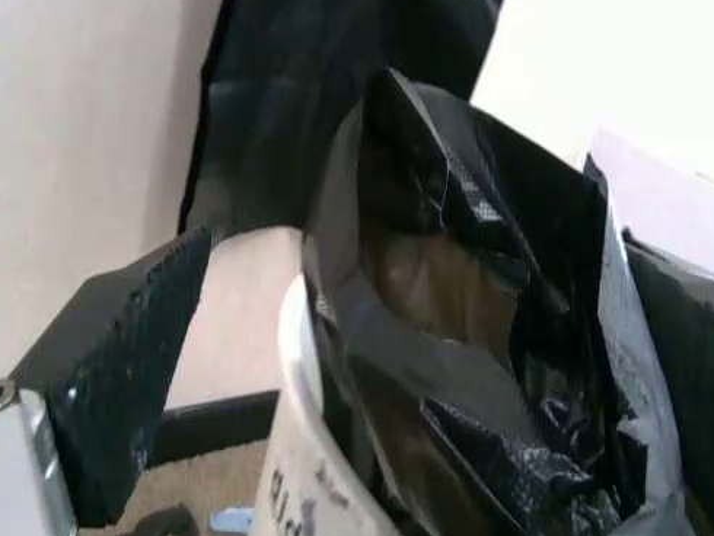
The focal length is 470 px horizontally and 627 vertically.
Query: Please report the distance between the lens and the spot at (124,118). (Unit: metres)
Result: Approx. 0.35 metres
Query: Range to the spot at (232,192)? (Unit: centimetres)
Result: Approx. 37 centimetres
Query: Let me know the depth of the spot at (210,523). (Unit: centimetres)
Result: Approx. 50 centimetres
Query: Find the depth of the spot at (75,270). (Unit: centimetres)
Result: Approx. 37 centimetres
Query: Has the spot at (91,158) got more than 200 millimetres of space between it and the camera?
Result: Yes
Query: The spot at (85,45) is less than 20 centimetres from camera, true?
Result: No
